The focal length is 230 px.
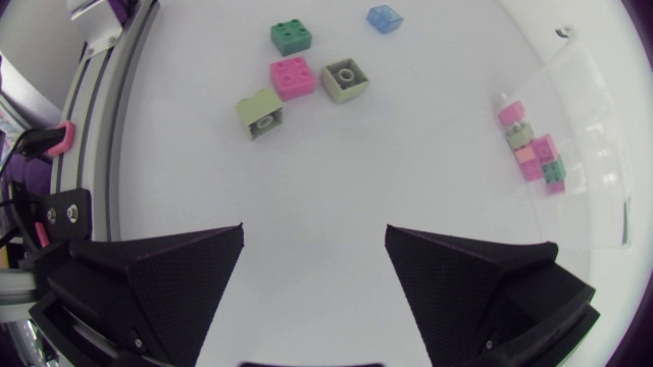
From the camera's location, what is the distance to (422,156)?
205 mm

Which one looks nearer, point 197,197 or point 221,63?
point 197,197

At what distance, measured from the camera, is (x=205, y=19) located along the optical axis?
0.700 feet

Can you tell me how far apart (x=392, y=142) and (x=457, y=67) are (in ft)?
0.578

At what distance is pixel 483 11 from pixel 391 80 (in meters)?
0.449

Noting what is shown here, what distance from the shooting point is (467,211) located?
7.86 inches

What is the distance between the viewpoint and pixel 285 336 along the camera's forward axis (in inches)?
5.84

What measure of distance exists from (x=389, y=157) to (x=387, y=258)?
88 mm

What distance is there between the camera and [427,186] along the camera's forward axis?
19.8cm

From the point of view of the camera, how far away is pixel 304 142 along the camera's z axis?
0.191 meters

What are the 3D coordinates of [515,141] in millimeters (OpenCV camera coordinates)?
(263, -41, 223)

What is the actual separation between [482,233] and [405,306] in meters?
0.115

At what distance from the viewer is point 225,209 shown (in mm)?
168

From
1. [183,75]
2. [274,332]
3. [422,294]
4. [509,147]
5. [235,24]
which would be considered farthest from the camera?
[509,147]

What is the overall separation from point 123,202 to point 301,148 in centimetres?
17.1

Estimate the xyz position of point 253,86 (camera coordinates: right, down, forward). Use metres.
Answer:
(-0.058, -0.079, 0.198)

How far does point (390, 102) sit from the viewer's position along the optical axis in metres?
0.215

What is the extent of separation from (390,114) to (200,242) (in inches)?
7.75

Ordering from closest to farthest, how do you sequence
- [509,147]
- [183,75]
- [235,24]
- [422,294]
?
[422,294] < [183,75] < [235,24] < [509,147]

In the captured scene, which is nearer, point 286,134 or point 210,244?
point 210,244

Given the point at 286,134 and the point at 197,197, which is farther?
the point at 286,134

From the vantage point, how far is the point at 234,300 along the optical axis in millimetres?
151

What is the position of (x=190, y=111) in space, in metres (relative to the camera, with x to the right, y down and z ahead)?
(-0.115, -0.055, 0.183)
